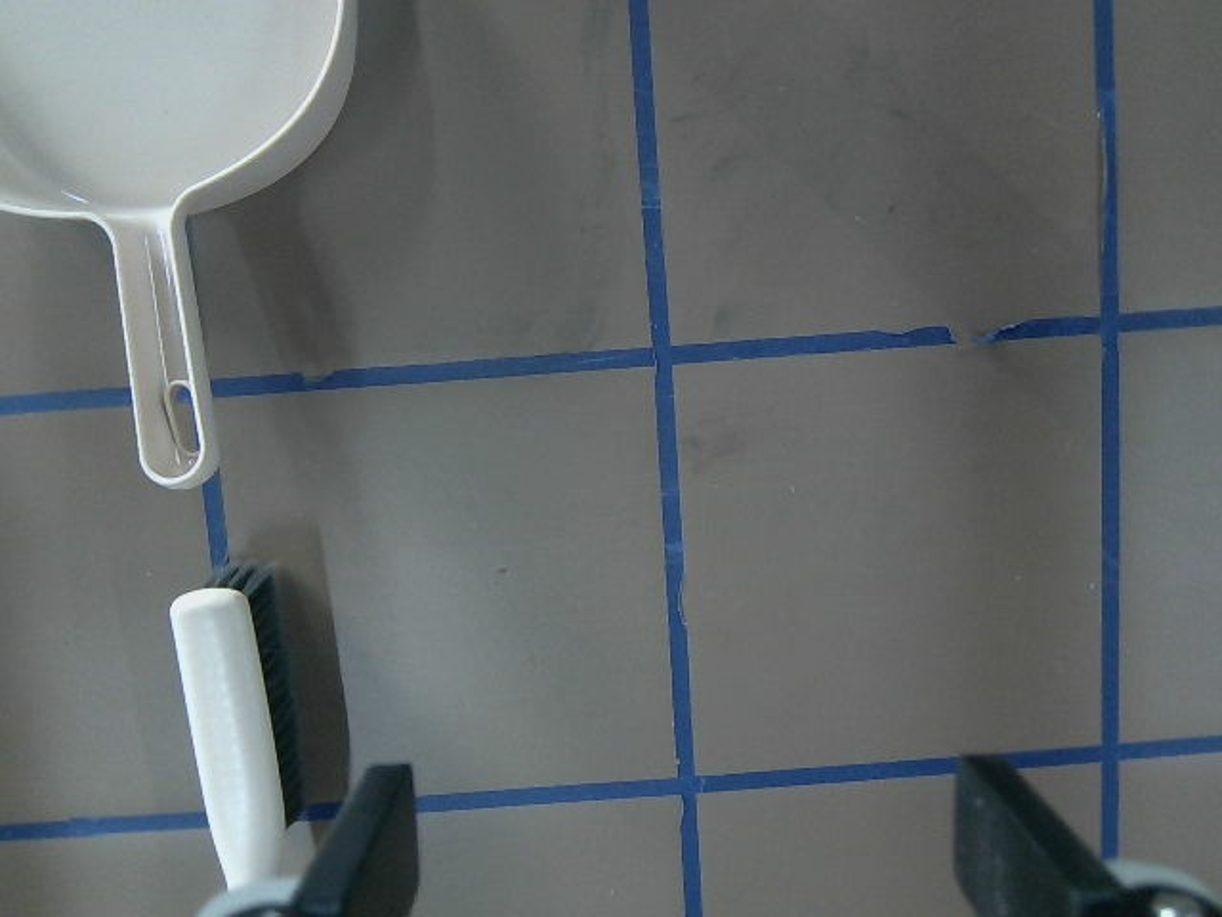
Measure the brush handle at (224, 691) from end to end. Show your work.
True size ≈ 15.0 cm
Opposite edges: (205, 588), (259, 879)
Size in the image = √((259 - 205)² + (879 - 588)²) = 296 px
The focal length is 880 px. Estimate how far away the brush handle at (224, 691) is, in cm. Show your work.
Distance from the camera = focal length · true size / size in the image = 880 · 15.0 / 296 = 44.6 cm
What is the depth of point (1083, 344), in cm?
46.5
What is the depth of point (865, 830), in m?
0.495
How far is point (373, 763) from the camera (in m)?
0.489
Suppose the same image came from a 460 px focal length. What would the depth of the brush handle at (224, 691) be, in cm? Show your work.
Distance from the camera = focal length · true size / size in the image = 460 · 15.0 / 296 = 23.3 cm
